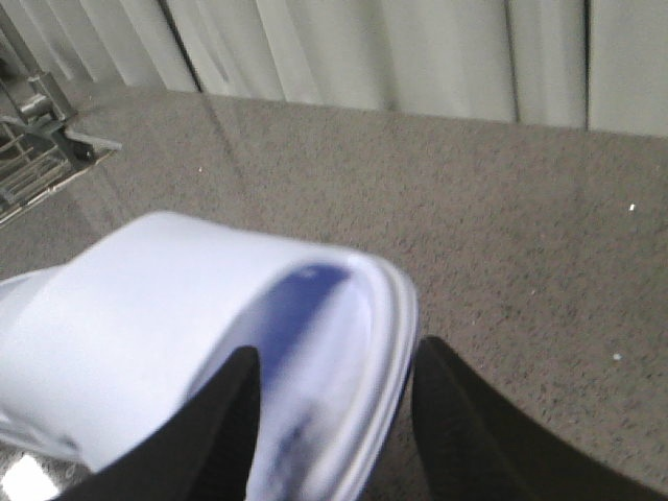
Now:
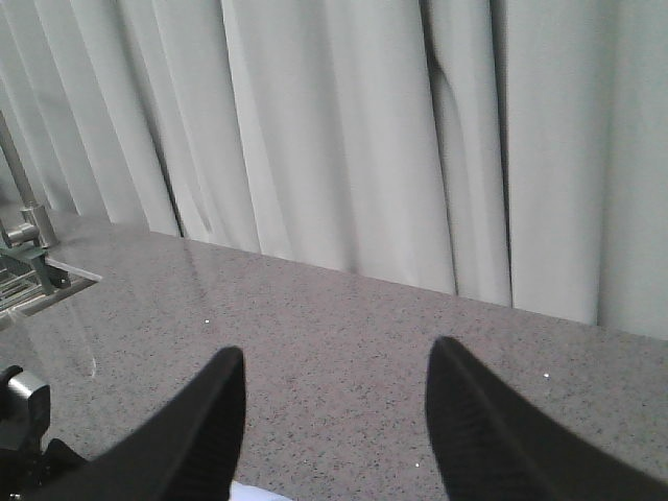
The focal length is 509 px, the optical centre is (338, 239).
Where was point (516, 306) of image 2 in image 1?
[593, 125]
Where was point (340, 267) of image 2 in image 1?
[376, 105]
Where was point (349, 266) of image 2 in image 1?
[386, 102]
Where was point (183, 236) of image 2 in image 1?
[201, 91]
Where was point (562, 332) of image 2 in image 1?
[653, 153]
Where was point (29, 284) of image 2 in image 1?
[57, 160]
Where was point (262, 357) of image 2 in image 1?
[293, 216]
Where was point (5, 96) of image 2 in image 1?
out of view
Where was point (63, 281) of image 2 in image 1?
[88, 154]
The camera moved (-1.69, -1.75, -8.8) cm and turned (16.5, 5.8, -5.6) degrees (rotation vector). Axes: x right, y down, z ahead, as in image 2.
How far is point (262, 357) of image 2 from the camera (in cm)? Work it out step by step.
Match in image 1: (293, 216)
Lens distortion: small
With the camera's turn undone = (293, 216) rotated by (-16.5, -5.8, 5.6) degrees = (233, 359)
Shift in x = 233 - 262 = -29 px
Pixels from centre = 233 - 338 = -105 px
Depth = (focal length × move right - pixels from centre × move ahead) / shift = (509 × (-1.69) - (-105) × (-8.8)) / (-29) = (-860.21 - 924) / (-29) = -1784.21 / (-29) = 61.5 cm
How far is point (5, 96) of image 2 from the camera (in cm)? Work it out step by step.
Match in image 1: out of view, so can't triangulate
Depth ≈ 122.1 cm
